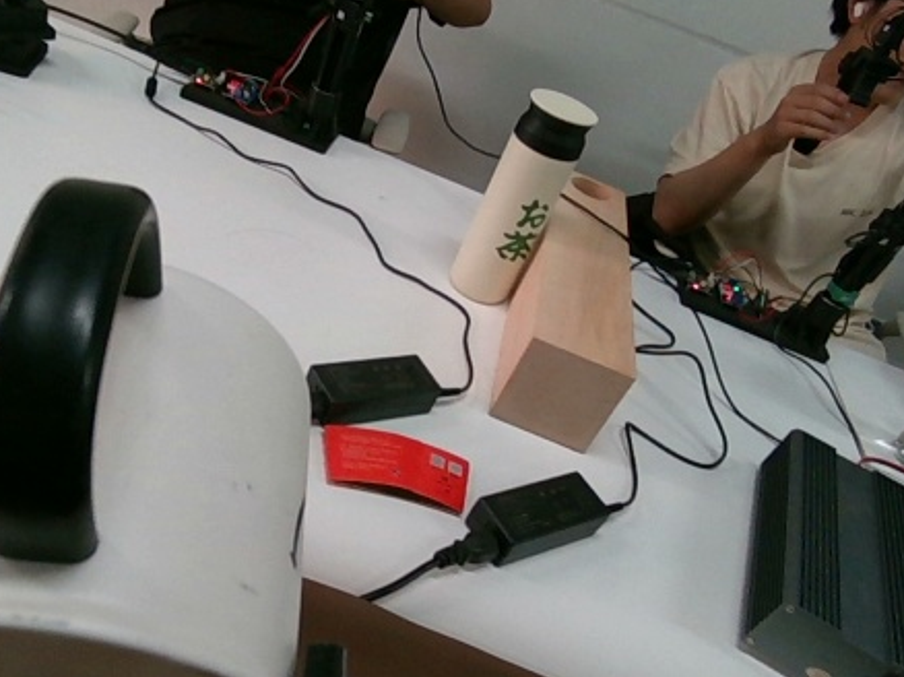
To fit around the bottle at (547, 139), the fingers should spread 6.5 cm.
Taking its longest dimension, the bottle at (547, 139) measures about 21.7 cm.
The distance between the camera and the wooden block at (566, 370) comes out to 66.4 cm.
